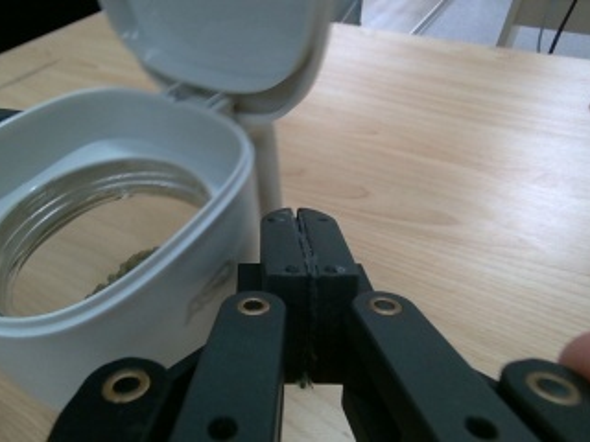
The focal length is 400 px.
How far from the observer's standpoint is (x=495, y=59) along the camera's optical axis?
14.06 inches

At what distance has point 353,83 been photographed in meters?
0.333

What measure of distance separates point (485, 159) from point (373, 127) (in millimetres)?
75

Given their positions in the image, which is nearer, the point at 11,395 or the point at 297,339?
the point at 297,339

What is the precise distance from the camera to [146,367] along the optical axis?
0.060 metres

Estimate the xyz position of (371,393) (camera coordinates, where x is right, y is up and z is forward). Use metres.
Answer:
(0.013, -0.029, 0.069)

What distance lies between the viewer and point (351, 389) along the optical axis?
0.078 m

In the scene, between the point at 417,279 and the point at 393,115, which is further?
the point at 393,115

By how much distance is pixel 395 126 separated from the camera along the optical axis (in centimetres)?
28.7

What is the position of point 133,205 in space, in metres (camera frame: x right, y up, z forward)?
(-0.097, 0.009, 0.233)

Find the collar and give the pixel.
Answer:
(177, 267)

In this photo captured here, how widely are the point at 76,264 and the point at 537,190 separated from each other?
257 mm

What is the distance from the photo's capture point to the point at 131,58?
0.385 m

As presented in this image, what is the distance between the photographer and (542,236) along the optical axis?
0.697ft

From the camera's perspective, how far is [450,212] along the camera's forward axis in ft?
0.739

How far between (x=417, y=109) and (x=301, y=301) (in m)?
0.257

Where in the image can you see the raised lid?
(231, 45)

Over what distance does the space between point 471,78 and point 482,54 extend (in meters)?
0.049

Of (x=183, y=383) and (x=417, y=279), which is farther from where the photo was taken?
(x=417, y=279)
